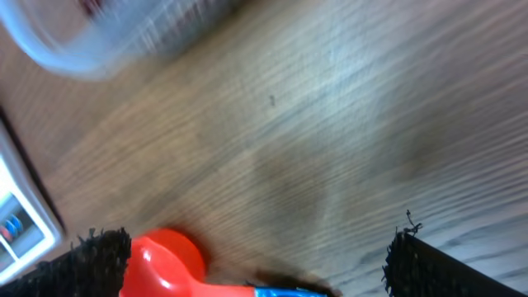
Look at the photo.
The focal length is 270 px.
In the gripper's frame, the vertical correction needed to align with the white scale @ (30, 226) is 4.1 inches down.
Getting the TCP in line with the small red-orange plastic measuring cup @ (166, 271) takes 2.7 inches left and 3.5 inches down.
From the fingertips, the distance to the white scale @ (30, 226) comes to 10.8 inches.
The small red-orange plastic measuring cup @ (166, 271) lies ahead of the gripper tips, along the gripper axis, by 2.6 inches.
